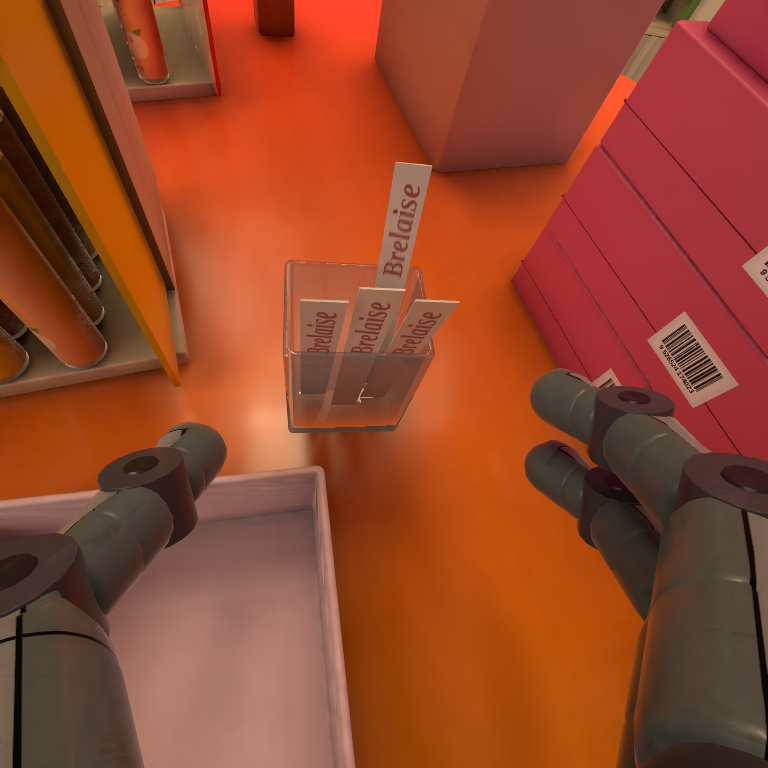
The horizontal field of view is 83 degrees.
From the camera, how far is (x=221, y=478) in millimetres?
156

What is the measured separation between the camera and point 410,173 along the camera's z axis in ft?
0.53

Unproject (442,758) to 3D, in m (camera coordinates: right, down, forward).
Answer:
(0.025, 0.162, 0.186)

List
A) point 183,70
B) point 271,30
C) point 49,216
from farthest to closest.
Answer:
1. point 271,30
2. point 183,70
3. point 49,216

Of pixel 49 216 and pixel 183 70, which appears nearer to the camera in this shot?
pixel 49 216

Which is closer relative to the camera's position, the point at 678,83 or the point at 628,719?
the point at 628,719

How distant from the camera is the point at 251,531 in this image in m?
0.21

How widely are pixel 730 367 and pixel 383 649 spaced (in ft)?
0.66

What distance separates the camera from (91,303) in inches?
8.91

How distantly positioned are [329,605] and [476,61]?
0.34m

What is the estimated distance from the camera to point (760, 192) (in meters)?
0.17

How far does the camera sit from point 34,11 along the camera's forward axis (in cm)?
12.3

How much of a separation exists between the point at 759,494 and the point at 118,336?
0.884 feet

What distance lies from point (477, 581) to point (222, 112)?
398 millimetres

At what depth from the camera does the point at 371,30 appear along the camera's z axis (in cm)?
45.8

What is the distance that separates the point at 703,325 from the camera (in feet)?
0.64

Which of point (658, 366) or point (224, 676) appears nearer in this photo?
point (224, 676)

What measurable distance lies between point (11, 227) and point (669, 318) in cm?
28.0

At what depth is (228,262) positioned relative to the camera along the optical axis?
287 millimetres

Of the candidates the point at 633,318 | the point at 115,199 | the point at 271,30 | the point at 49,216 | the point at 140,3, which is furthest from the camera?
the point at 271,30

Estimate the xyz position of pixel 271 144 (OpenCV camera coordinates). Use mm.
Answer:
(-91, -194, 348)

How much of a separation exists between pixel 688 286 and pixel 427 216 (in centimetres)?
19.8

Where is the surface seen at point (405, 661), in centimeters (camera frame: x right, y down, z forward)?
(1.0, 12.9, 20.0)
